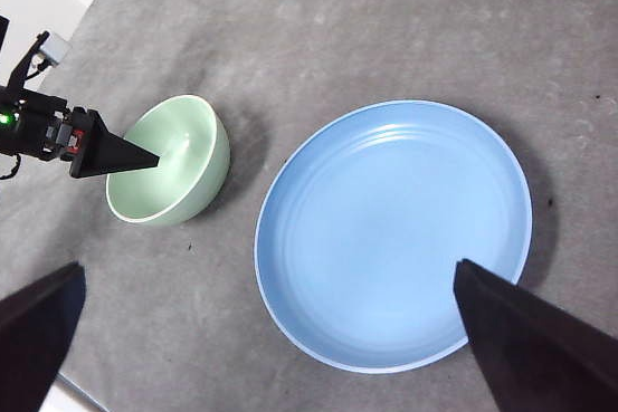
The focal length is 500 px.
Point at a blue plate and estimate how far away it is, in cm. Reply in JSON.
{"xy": [402, 190], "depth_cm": 37.4}
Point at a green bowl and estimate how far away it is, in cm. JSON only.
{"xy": [182, 130], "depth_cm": 54.2}
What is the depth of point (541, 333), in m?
0.09
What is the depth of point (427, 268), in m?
0.34
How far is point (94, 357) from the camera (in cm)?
46.8
